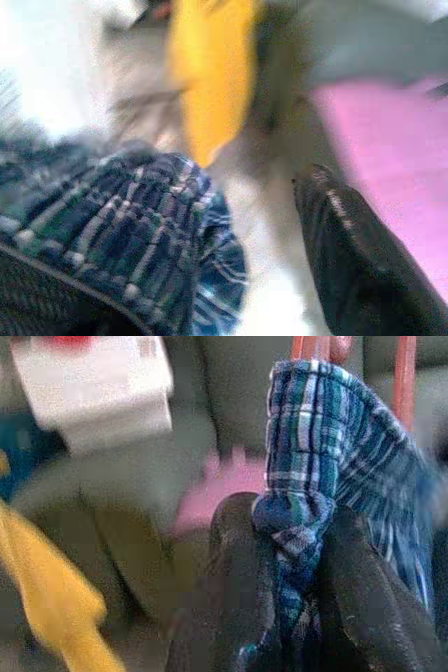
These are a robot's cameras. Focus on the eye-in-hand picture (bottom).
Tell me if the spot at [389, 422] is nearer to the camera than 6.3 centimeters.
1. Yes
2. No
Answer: 2. No
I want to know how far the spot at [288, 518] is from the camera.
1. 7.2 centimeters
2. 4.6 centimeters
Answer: 1. 7.2 centimeters
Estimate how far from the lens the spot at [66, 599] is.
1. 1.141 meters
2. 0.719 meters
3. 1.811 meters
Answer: 2. 0.719 meters
